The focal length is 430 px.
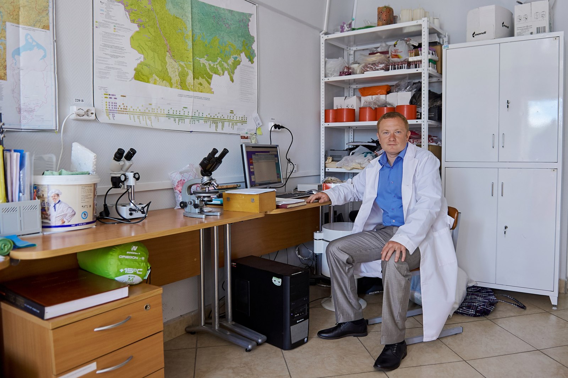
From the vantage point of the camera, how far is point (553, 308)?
2990 millimetres

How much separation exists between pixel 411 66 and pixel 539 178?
1231 millimetres

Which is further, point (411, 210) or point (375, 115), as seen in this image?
point (375, 115)

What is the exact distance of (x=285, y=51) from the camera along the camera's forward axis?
3424mm

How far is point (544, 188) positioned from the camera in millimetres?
3033

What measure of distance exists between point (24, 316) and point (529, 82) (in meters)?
3.27

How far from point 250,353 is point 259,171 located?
1.16 m

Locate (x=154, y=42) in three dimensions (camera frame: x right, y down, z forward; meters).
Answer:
(-0.72, -0.81, 2.39)

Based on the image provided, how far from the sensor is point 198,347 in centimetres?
242

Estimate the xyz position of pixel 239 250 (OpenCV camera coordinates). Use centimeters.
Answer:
(-30, 40, 284)

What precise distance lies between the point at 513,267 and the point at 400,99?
1.53m

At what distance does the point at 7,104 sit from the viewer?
182 cm

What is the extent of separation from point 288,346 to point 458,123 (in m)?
2.08

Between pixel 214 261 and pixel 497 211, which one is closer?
pixel 214 261

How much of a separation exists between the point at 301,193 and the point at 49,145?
1585 millimetres

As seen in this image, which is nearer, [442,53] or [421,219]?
[421,219]

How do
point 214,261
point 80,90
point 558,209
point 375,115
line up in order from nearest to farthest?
1. point 80,90
2. point 214,261
3. point 558,209
4. point 375,115

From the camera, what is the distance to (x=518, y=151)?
10.1 feet

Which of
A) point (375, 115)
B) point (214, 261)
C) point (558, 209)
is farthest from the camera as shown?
point (375, 115)

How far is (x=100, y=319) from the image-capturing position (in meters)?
1.57

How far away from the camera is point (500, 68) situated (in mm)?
3105

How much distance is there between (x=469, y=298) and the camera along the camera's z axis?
3068mm

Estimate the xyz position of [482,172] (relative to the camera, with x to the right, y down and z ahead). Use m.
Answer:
(1.47, -0.12, 3.21)
